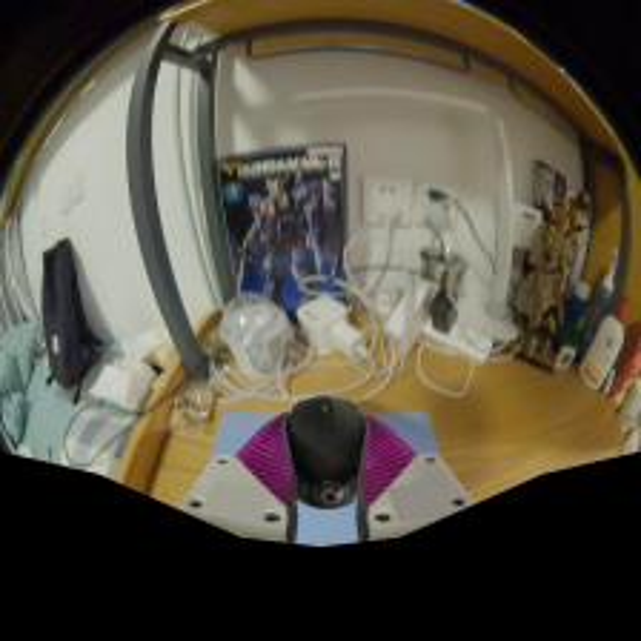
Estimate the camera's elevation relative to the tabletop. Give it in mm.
274

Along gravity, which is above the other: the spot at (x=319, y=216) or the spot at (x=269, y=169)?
spot at (x=269, y=169)

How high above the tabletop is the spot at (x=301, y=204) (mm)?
216

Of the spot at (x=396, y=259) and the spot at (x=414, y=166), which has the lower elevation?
spot at (x=396, y=259)

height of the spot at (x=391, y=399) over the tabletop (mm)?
0

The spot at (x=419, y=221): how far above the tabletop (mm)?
173

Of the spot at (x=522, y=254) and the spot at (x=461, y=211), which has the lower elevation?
spot at (x=522, y=254)

